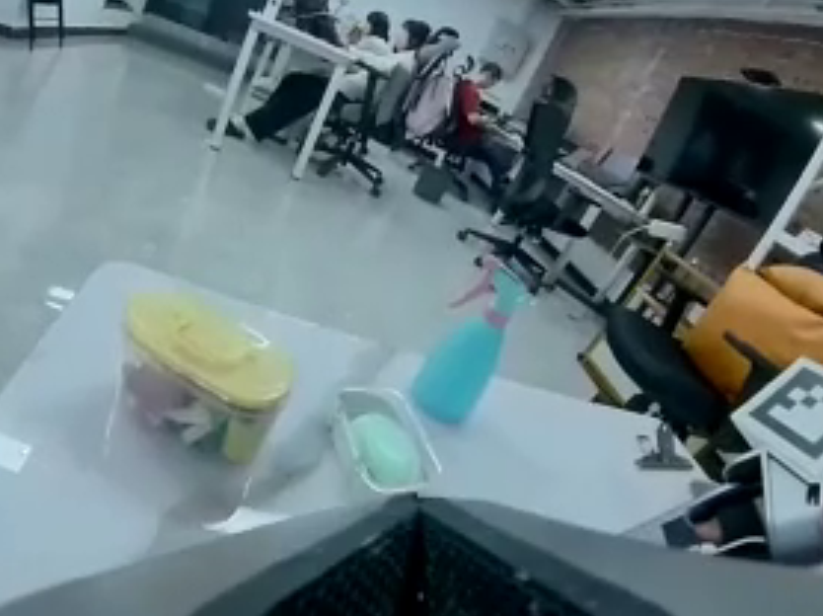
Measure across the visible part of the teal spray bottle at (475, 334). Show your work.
Physical size: about 18.7 cm
Edge pixels: (434, 415), (508, 273)
Size in pixels = sqrt((508 - 434)^2 + (415 - 273)^2) = 160 px
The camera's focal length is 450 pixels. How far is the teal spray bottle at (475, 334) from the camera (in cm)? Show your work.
Depth = focal length * physical size / size in pixels = 450 * 18.7 / 160 = 52.6 cm
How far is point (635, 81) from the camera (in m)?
3.58
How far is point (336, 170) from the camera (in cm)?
303.5
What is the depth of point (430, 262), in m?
2.35
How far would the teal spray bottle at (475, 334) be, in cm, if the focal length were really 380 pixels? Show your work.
Depth = focal length * physical size / size in pixels = 380 * 18.7 / 160 = 44.4 cm
